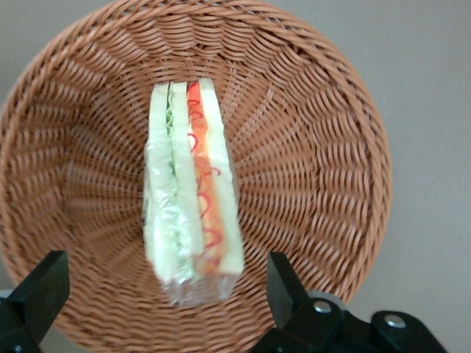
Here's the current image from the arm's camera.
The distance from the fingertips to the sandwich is 1.6 inches.
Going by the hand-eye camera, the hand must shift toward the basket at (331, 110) up.
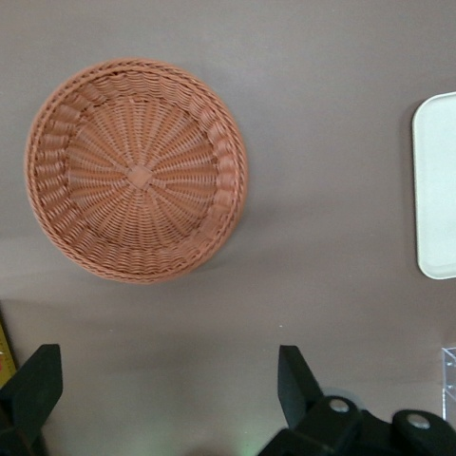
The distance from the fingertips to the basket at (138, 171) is 15.4 inches.
